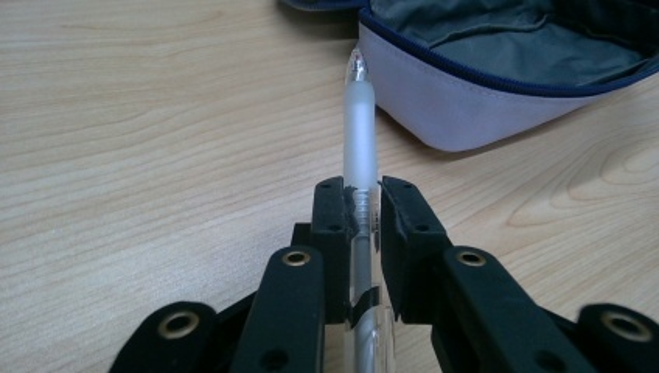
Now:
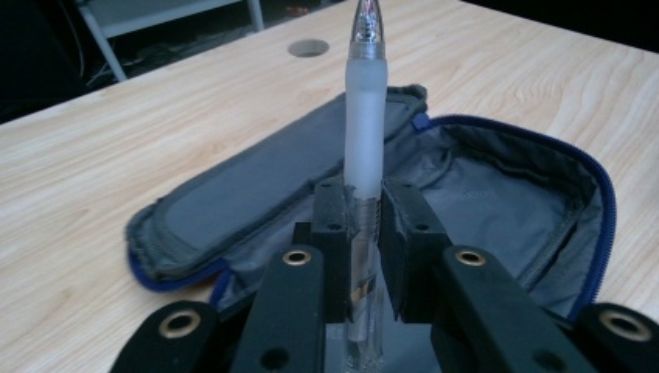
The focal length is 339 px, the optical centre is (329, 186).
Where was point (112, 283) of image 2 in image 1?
[256, 17]
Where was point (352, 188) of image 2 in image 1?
on the gripper
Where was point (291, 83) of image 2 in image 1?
out of view
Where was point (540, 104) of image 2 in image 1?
hidden
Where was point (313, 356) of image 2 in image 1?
on the gripper
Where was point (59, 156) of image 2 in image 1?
out of view
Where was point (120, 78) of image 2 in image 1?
out of view
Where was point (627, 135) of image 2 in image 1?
out of view
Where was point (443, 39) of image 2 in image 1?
out of view
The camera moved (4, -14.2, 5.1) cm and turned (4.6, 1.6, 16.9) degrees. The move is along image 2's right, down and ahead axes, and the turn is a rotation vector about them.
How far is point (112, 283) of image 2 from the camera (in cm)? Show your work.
Match in image 1: (256, 17)
Lens distortion: small
With the camera's turn undone = (256, 17) rotated by (-4.6, -1.6, -16.9) degrees = (208, 77)
Parallax in y = 77 - 283 = -206 px
Pixels from centre = 77 - 186 = -109 px
Depth = (focal length * move down - pixels from centre * move ahead) / parallax = (339 * (-14.2) - (-109) * 5.1) / (-206) = (-4813.8 - (-555.9)) / (-206) = -4257.9 / (-206) = 20.7 cm
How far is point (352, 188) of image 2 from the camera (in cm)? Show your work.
Match in image 1: it moves with the camera, so can't triangulate
Estimated depth: about 10.2 cm
